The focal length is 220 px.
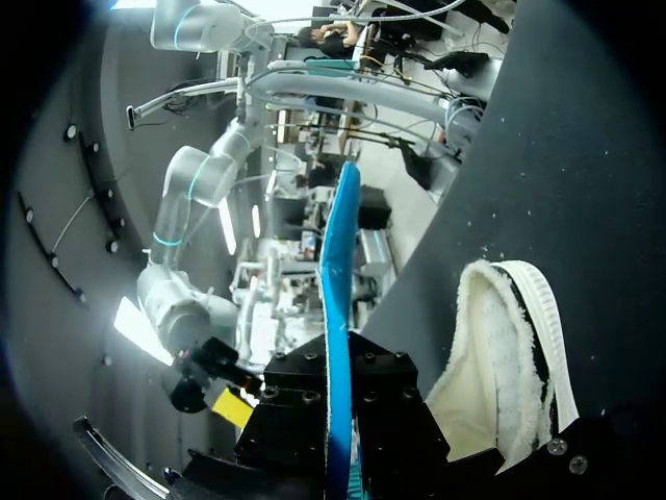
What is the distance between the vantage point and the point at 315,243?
261.2cm

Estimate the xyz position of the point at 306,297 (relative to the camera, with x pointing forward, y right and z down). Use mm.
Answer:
(4241, -717, 769)

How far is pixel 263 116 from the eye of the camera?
2.331ft

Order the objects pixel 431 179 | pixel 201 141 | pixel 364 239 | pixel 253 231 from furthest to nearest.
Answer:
pixel 253 231, pixel 201 141, pixel 364 239, pixel 431 179

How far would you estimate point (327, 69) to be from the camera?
0.59 metres

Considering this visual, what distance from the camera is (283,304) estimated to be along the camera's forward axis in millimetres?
4102

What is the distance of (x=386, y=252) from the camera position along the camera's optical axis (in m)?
2.12

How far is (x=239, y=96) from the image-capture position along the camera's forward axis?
0.55m

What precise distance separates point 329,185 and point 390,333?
14.359 feet

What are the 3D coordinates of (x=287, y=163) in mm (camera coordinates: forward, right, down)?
(4865, -1338, -2308)

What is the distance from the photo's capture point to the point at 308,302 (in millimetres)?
4143

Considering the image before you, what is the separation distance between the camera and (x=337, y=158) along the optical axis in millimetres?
4253

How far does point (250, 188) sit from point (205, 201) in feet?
17.15

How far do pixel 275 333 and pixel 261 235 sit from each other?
431.6 cm

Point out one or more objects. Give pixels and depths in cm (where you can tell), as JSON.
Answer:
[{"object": "insole", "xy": [338, 303]}, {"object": "fleece-lined shoe", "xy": [500, 354], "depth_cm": 14.4}]

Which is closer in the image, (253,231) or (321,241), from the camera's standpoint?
(321,241)

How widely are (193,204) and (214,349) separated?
44.4 centimetres

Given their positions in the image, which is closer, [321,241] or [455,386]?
[455,386]
